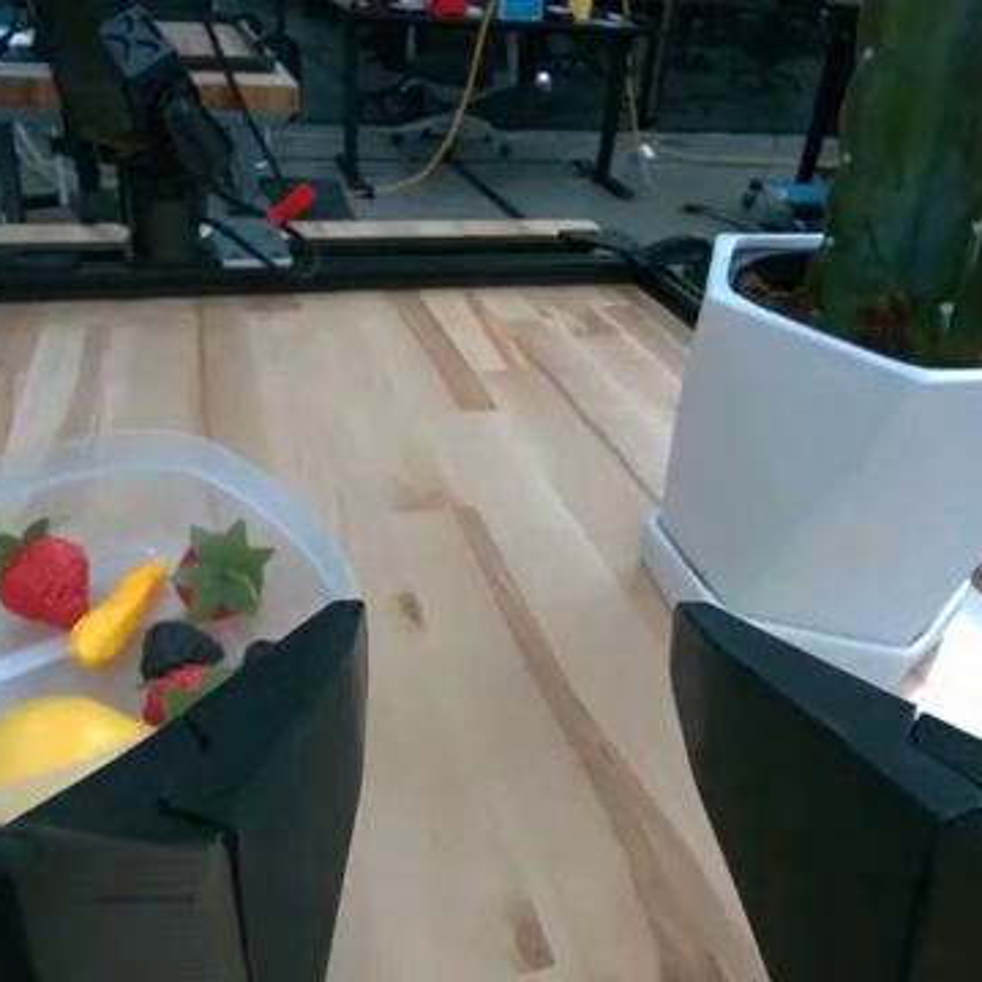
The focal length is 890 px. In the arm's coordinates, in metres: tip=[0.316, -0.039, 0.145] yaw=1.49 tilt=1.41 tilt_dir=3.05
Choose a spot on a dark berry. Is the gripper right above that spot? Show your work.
Dark berry: at (175, 650)
Going straight down, the gripper lands: below the picture
Error right in the picture ≈ -0.097 m
Error up in the picture ≈ 0.142 m
Picture right, in the arm's axes = (cos(yaw), sin(yaw)) = (cos(1.49), sin(1.49)) = (0.081, 0.997)
Picture up, in the arm's axes = (-sin(yaw), cos(yaw)) = (-0.997, 0.081)
Move = error right * picture right + error up * picture up = -0.097 * (0.081, 0.997) + 0.142 * (-0.997, 0.081) = (-0.149, -0.085) m
Goal = tip + move = (0.316, -0.039) + (-0.149, -0.085) = (0.167, -0.124) m
Distance to move = sqrt((-0.149)^2 + (-0.085)^2) = 0.172 m
Lined up (within 0.02 m)? 0.172 >= 0.02, so no
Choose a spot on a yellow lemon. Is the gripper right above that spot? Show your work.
Yellow lemon: at (45, 737)
Going straight down, the gripper lands: below the picture
Error right in the picture ≈ -0.114 m
Error up in the picture ≈ 0.083 m
Picture right, in the arm's axes = (cos(yaw), sin(yaw)) = (cos(1.49), sin(1.49)) = (0.081, 0.997)
Picture up, in the arm's axes = (-sin(yaw), cos(yaw)) = (-0.997, 0.081)
Move = error right * picture right + error up * picture up = -0.114 * (0.081, 0.997) + 0.083 * (-0.997, 0.081) = (-0.092, -0.107) m
Goal = tip + move = (0.316, -0.039) + (-0.092, -0.107) = (0.224, -0.146) m
Distance to move = sqrt((-0.092)^2 + (-0.107)^2) = 0.141 m
Lined up (within 0.02 m)? 0.141 >= 0.02, so no
